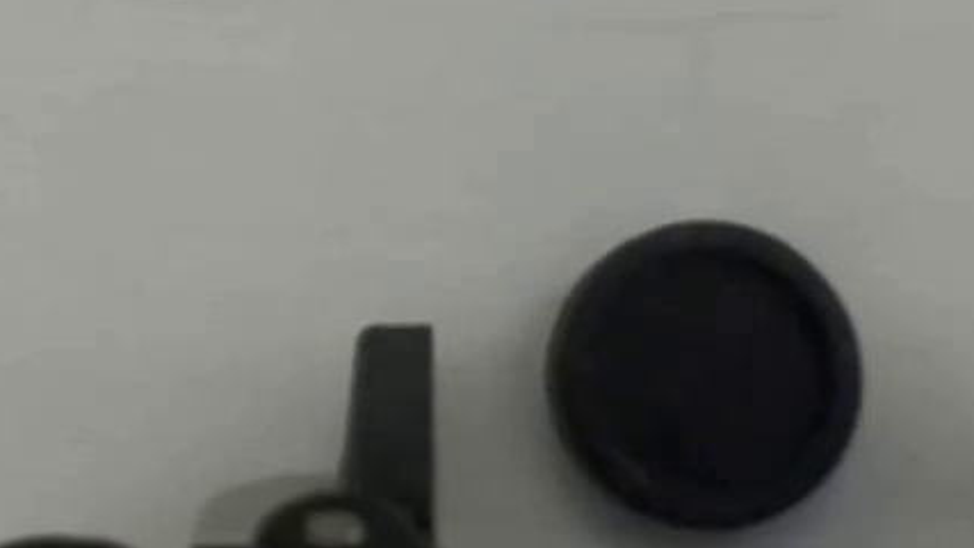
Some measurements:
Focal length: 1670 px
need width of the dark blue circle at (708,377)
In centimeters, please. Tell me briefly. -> The real width of the dark blue circle at (708,377) is roughly 3.2cm.
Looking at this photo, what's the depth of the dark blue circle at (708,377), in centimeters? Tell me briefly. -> Measured from the camera, the dark blue circle at (708,377) is 16.8cm away.
